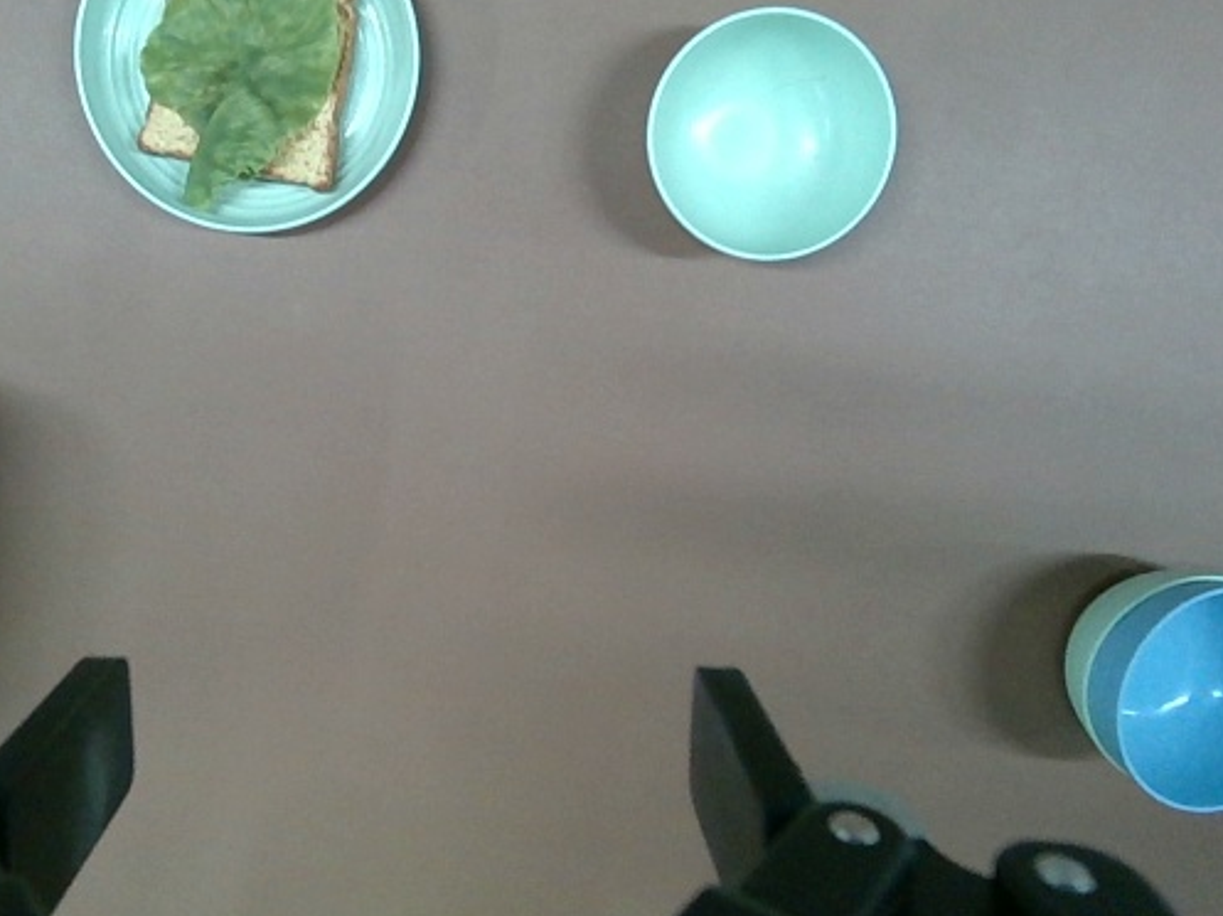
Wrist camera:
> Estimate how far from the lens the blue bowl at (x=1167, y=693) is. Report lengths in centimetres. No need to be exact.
57 cm, roughly.
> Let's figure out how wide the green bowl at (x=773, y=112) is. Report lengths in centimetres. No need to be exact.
Something like 14 cm.
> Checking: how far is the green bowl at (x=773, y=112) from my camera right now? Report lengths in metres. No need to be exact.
The camera is 0.56 m from the green bowl at (x=773, y=112).
